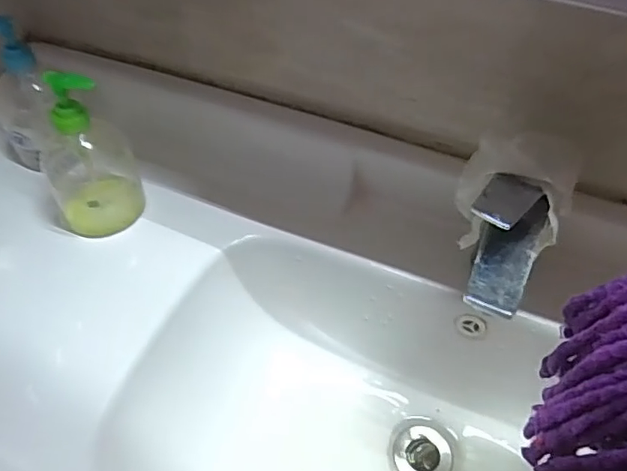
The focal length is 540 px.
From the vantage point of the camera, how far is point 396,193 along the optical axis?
580mm

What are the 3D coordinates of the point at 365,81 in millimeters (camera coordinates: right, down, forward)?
(52, -155, 547)

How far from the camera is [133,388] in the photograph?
474 mm

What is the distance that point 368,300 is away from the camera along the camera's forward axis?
569 millimetres

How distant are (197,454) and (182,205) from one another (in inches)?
10.15

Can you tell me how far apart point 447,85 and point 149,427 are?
0.404 m

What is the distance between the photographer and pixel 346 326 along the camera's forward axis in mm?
587

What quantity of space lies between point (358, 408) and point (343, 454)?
5.0cm

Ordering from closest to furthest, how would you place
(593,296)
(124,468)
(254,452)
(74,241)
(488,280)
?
(593,296) → (488,280) → (124,468) → (254,452) → (74,241)

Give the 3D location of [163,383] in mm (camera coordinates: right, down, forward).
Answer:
(-134, 133, 486)

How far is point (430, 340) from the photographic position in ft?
1.846

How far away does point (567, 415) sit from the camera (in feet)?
0.838

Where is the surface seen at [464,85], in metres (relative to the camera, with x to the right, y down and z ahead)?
(0.139, -0.137, 0.499)

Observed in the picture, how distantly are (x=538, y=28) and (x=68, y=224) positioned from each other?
48.0cm

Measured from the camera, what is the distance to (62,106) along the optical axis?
0.481m

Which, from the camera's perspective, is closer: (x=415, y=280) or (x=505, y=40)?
(x=505, y=40)

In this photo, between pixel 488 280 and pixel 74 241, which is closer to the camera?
pixel 488 280

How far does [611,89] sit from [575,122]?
3.9cm

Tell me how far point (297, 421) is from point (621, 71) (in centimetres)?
43.1

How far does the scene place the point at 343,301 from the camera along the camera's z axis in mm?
576

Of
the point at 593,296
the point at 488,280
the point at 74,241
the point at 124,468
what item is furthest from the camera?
the point at 74,241

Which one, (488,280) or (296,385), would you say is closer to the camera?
(488,280)

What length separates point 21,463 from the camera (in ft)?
1.380
